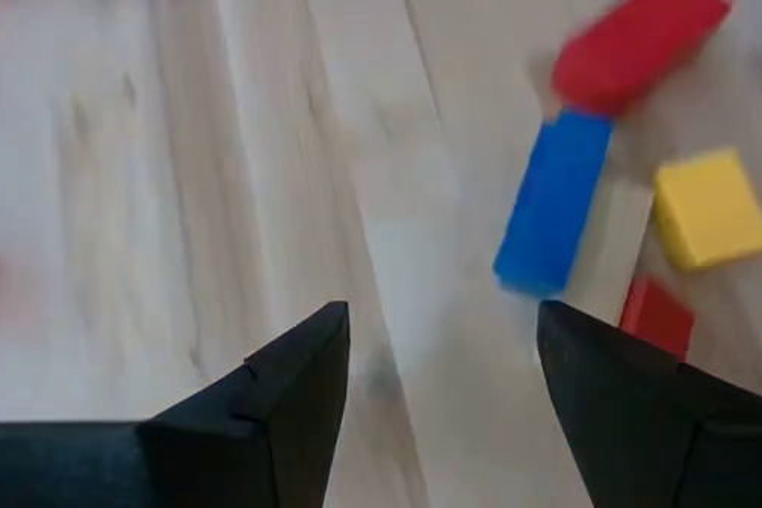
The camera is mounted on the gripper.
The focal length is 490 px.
Edge to edge, the blue block at <546, 226> spans 24 mm.
In camera coordinates, the red block at <616, 59> has a depth of 180 mm.
The longest side of the blue block at <546, 226> is approximately 67 mm.
